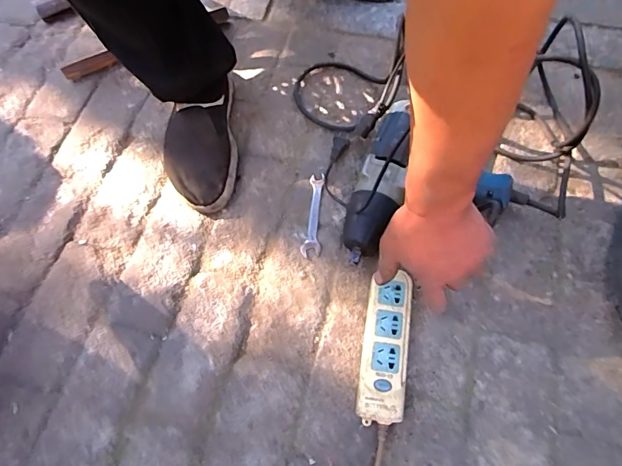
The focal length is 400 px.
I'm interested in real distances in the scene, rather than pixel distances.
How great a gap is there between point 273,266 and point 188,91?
0.281 meters

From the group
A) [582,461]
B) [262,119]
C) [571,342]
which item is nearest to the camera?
[582,461]

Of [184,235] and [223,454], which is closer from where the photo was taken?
[223,454]

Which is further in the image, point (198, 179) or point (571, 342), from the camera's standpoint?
point (198, 179)

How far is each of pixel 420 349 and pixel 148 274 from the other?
0.395 metres

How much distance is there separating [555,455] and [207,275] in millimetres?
498

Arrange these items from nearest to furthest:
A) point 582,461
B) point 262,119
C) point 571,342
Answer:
point 582,461, point 571,342, point 262,119

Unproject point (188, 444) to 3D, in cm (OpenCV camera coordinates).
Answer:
(-14.8, 25.7, 49.3)

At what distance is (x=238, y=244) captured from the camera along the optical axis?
0.597 meters

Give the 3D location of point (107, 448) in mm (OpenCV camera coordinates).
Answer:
(-247, 263, 502)

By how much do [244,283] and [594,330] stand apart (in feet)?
1.556

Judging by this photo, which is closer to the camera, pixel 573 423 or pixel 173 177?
pixel 573 423

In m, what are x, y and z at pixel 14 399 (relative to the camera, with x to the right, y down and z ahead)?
(-0.377, 0.213, 0.535)

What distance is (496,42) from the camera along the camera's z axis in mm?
214

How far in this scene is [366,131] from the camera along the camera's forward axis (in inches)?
25.05

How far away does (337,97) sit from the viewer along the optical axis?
0.695 metres

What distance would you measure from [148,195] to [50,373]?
0.909 ft

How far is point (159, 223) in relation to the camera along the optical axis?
24.57 inches

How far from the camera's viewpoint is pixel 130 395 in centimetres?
51.6

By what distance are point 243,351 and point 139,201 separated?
0.965ft

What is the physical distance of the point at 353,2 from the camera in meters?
0.768

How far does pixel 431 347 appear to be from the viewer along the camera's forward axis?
1.669 feet

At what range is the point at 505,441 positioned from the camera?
0.458 m
